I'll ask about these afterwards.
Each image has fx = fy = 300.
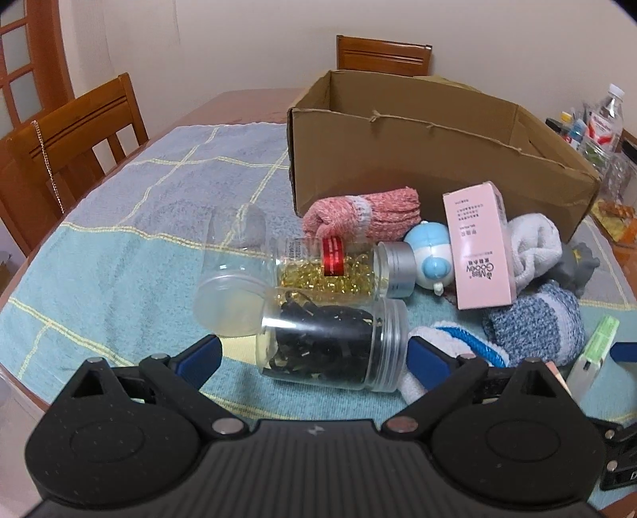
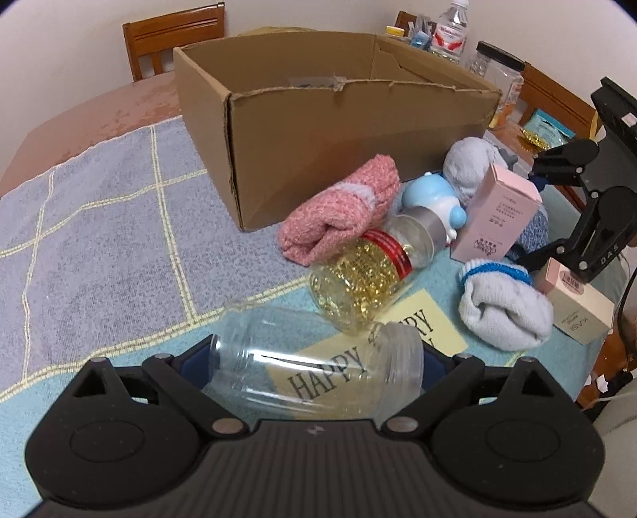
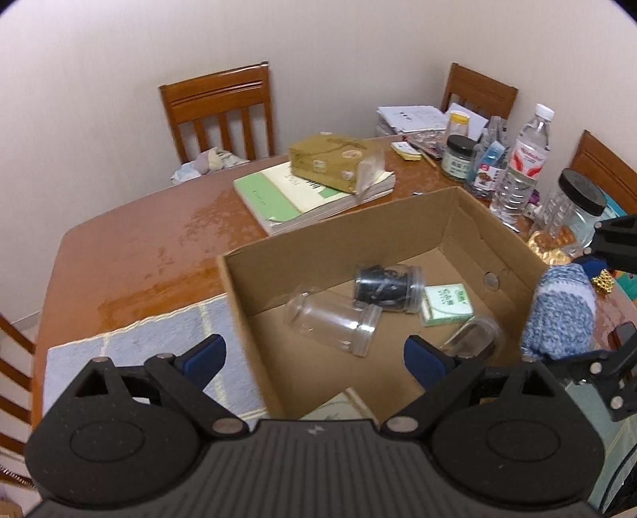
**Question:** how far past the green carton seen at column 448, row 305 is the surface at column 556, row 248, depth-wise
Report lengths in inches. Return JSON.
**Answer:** {"estimate_in": 2.1}

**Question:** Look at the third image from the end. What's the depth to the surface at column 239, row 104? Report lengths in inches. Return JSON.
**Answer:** {"estimate_in": 22.5}

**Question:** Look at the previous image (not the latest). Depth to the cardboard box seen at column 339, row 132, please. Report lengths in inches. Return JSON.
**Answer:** {"estimate_in": 6.9}

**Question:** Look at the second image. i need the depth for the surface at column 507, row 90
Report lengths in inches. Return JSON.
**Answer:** {"estimate_in": 13.5}

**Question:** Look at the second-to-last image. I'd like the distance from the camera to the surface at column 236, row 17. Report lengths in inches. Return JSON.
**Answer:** {"estimate_in": 32.6}

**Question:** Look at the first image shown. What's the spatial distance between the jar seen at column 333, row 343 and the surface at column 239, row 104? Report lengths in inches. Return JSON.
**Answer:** {"estimate_in": 24.1}

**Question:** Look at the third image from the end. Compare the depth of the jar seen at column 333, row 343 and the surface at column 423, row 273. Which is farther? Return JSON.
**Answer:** {"estimate": "surface at column 423, row 273"}

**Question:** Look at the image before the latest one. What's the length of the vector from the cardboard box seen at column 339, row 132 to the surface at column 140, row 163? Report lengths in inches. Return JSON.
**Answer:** {"estimate_in": 8.7}

